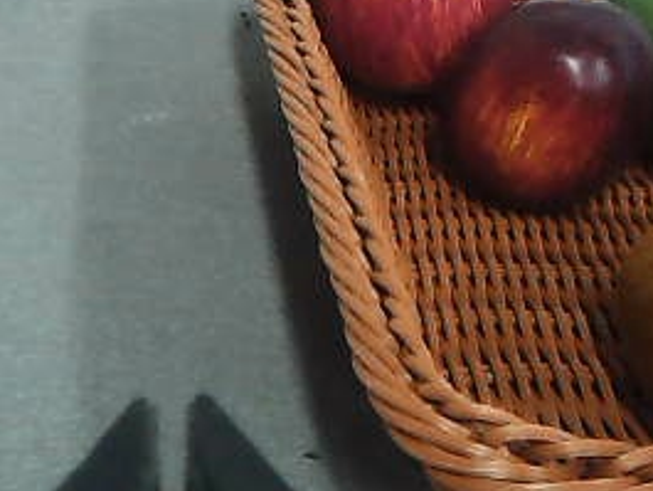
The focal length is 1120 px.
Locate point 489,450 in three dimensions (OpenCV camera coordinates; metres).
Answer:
(0.028, 0.036, 0.205)

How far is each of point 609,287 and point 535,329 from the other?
31mm

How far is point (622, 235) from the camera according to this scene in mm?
357

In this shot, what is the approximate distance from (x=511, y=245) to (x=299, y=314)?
69 millimetres

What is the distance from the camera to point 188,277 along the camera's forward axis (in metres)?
0.325

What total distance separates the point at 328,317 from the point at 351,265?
0.079 metres

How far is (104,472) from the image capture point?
10.3cm

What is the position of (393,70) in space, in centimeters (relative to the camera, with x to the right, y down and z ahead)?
(2.3, -5.9, 38.2)

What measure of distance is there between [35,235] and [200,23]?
163 mm

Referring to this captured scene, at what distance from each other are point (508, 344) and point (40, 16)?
0.817ft

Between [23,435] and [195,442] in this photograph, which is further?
[23,435]

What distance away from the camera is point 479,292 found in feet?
1.060

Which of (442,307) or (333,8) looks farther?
(333,8)

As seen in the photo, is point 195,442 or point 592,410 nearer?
point 195,442

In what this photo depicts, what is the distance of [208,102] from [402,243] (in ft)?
0.362

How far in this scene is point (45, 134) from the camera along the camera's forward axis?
1.238 feet

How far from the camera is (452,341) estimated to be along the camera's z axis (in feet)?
1.001

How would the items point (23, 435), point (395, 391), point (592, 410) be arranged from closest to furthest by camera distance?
point (395, 391), point (23, 435), point (592, 410)

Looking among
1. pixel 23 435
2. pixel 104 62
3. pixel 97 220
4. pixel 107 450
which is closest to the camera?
pixel 107 450

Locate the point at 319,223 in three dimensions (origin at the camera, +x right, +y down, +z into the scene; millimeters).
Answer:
(-2, -5, 260)

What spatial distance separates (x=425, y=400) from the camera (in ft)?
0.699

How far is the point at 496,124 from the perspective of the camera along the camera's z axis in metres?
0.336

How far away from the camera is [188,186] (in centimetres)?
36.3
